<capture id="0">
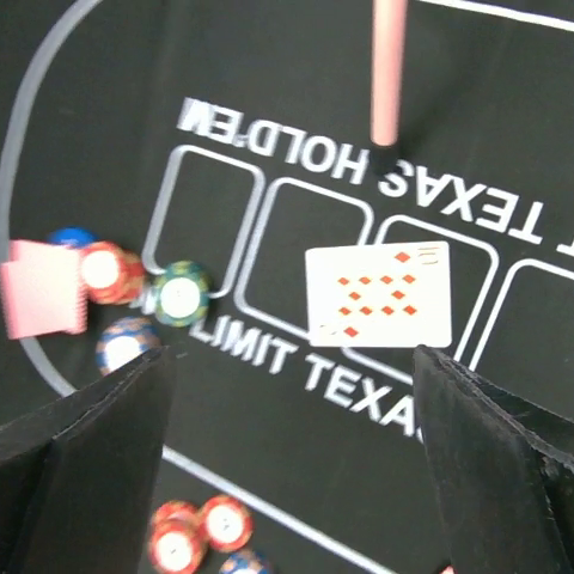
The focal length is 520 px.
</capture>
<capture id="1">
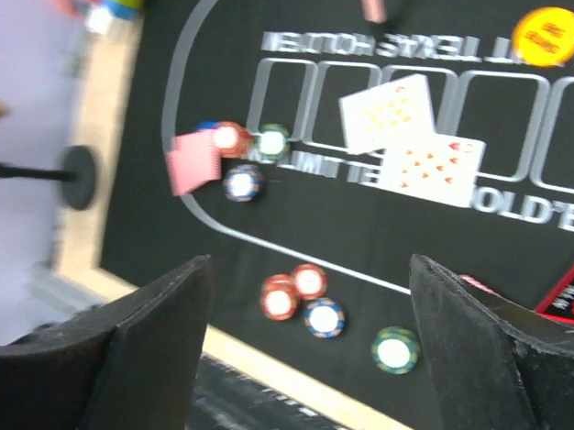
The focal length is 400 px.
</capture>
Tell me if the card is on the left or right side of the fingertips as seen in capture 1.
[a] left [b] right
b
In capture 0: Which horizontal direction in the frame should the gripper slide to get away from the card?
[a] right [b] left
b
